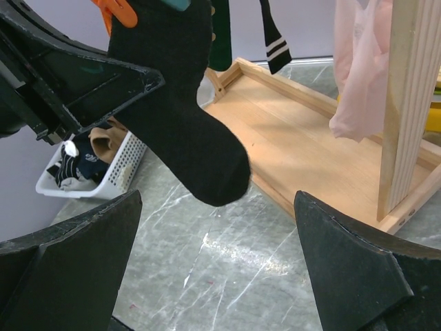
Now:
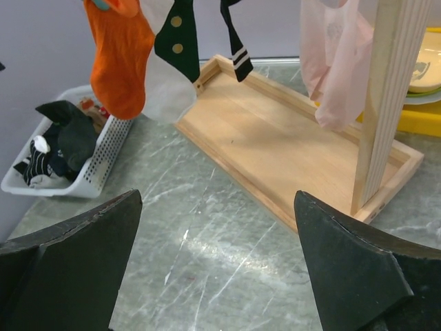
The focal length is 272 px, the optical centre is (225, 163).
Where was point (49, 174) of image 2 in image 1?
[78, 177]
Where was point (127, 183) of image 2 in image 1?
[150, 186]
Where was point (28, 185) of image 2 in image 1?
[59, 187]
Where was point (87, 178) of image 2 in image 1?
[112, 181]
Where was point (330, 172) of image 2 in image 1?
[355, 175]
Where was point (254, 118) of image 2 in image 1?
[275, 120]
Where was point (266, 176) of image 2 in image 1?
[287, 180]
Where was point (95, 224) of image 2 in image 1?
on the gripper
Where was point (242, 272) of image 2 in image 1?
[261, 277]
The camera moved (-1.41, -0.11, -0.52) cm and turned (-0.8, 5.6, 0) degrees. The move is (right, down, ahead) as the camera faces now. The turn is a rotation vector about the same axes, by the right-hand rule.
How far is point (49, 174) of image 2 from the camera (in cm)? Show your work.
Match in image 1: (78, 177)
Lens distortion: small
With the camera's turn undone = (78, 177) rotated by (0.8, -5.6, 0) degrees = (42, 174)
Parallax in x = 42 - 49 = -7 px, too small to triangulate
Depth by eye ≈ 64.0 cm
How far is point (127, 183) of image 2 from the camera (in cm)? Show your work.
Match in image 1: (150, 186)
Lens distortion: small
With the camera's turn undone = (150, 186) rotated by (0.8, -5.6, 0) degrees = (121, 183)
Parallax in x = 121 - 127 = -6 px, too small to triangulate
Depth by eye ≈ 67.8 cm
